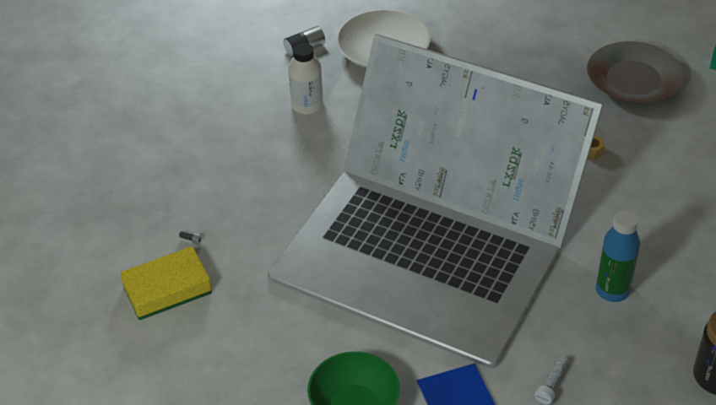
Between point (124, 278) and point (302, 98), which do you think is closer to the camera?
point (124, 278)

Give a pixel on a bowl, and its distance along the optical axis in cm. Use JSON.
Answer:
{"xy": [382, 23], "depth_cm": 204.4}

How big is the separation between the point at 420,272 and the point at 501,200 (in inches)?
6.26

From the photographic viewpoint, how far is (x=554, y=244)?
1.70 meters

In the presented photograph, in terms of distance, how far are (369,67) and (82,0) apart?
2.096ft

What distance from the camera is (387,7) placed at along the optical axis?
2.10m

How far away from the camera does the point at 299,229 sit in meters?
1.74

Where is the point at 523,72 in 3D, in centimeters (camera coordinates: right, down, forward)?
(26.4, -20.8, 197.2)

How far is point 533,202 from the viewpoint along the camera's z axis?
5.560 feet

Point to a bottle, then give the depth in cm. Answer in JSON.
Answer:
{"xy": [305, 80], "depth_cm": 186.5}

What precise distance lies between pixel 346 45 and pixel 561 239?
0.53m

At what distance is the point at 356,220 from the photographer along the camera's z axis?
5.693 ft

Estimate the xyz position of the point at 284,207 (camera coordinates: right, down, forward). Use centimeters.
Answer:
(-10.5, 0.7, 177.5)

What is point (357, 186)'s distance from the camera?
178.4 centimetres

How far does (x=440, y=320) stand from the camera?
1.61 meters

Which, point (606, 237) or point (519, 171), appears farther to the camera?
point (519, 171)

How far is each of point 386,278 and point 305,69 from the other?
37.9cm

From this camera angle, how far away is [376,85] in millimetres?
1757
